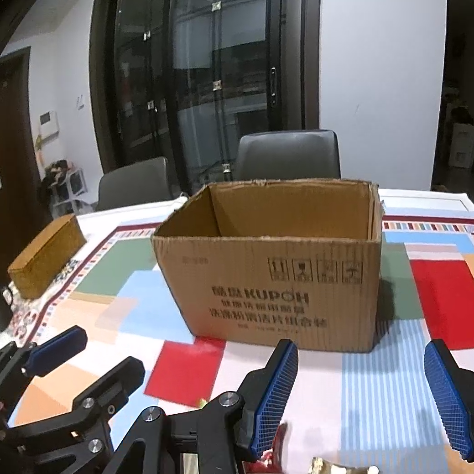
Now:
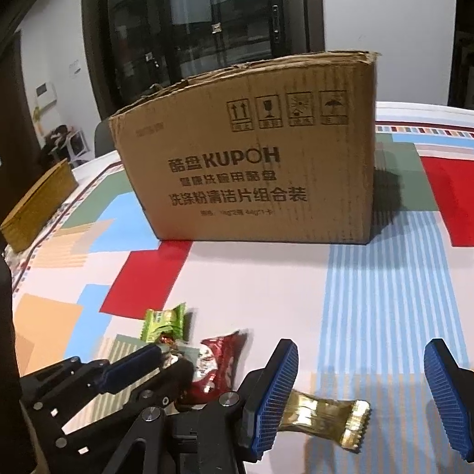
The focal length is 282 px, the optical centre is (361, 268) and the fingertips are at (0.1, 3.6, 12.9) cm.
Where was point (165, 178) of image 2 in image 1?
[206, 296]
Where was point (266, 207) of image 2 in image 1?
[294, 328]
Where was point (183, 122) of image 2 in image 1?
[227, 262]
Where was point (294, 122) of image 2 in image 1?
[322, 279]
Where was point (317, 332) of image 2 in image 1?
[338, 421]
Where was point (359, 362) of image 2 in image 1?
[369, 442]
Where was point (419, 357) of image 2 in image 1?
[412, 435]
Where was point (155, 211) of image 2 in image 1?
[194, 316]
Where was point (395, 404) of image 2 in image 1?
[398, 467]
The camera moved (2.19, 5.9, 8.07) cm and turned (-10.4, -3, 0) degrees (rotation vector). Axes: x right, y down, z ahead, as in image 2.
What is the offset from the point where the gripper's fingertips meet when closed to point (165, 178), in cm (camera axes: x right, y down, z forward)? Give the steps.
Match in image 1: (206, 296)
Lens distortion: too large to triangulate
Depth: about 19.0 cm
Right of the camera: about -16.7 cm
Down from the camera: about -7.8 cm
From the fingertips = (right, down, depth) - fingertips = (-16.7, -7.8, 19.0) - (0.1, 3.6, 12.9) = (-16.8, -11.4, 6.1) cm
Between the fingers? no
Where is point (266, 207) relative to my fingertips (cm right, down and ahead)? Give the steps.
Match in image 1: (294, 328)
Lens distortion: too large to triangulate
Depth: about 21.2 cm
Right of the camera: about -7.6 cm
Down from the camera: about -4.9 cm
From the fingertips = (right, down, depth) - fingertips = (-7.6, -4.9, 21.2) - (0.1, 3.6, 12.9) = (-7.7, -8.5, 8.3) cm
Between the fingers? no
